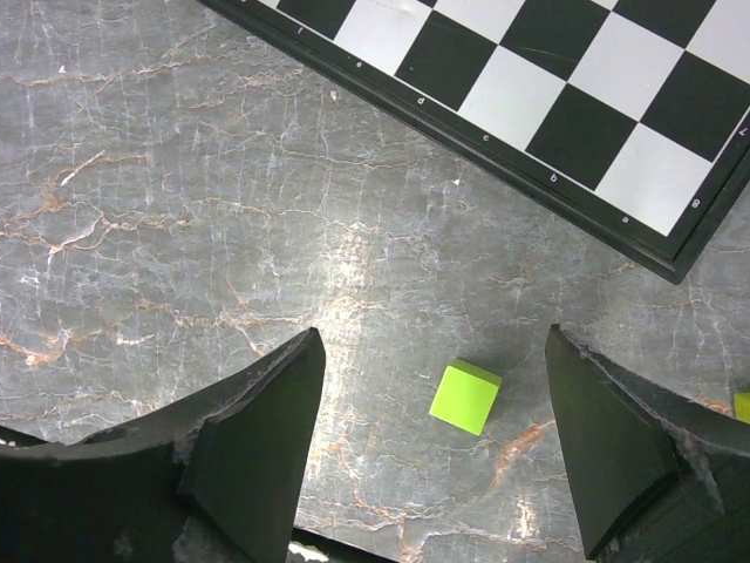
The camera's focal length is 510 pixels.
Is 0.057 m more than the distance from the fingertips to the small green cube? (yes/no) No.
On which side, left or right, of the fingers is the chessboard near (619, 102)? Right.
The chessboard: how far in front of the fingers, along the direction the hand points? Approx. 0.117 m.
